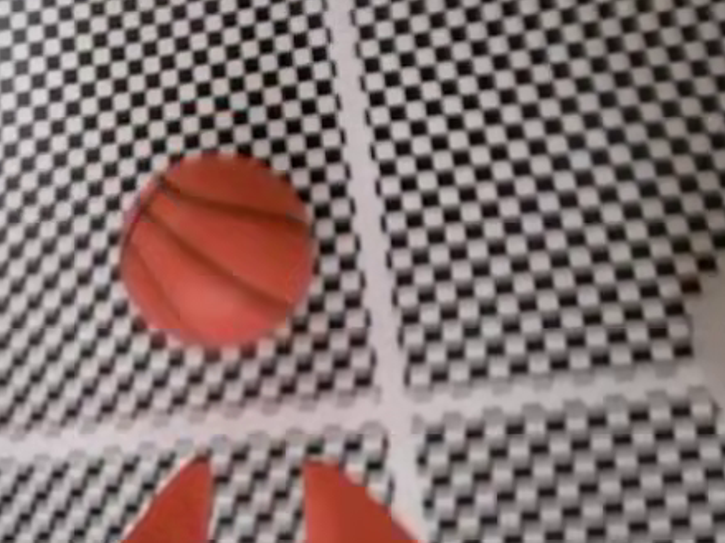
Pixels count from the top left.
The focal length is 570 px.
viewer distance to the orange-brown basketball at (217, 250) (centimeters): 15.1
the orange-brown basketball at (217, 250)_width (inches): 2.1
